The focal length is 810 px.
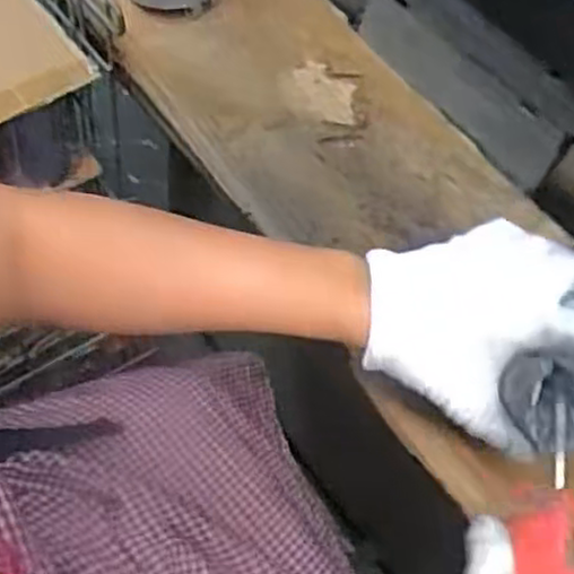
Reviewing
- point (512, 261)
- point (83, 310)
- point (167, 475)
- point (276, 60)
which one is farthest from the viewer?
point (276, 60)

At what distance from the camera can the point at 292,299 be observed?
1.546 ft

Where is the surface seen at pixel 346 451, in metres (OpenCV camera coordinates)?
(0.082, 0.232, 1.181)

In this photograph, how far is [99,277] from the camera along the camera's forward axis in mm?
433

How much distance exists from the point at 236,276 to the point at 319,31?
37.6 centimetres

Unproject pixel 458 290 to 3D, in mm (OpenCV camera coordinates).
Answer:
(97, 2, 481)

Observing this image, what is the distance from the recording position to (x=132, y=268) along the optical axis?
444 mm

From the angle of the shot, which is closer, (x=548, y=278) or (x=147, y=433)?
(x=548, y=278)

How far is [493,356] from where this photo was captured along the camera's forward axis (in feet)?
1.529

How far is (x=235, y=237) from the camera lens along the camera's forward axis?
48.0 centimetres

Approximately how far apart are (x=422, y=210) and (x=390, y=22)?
8.49 inches

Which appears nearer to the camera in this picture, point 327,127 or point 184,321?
point 184,321

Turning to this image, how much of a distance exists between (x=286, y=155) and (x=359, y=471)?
25.21 inches

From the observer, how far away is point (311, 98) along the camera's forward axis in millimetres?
705

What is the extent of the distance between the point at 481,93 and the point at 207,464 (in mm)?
379

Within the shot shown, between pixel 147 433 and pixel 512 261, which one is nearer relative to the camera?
pixel 512 261

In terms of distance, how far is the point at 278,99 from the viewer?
27.48 inches

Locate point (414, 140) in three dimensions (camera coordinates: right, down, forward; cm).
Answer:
(10.4, -12.1, 68.5)

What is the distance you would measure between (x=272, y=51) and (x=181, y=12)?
91mm

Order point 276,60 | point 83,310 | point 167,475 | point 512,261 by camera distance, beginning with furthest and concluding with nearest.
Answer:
1. point 276,60
2. point 167,475
3. point 512,261
4. point 83,310

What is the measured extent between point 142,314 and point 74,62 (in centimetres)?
35.8

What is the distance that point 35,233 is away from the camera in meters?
0.419

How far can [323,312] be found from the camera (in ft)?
1.555
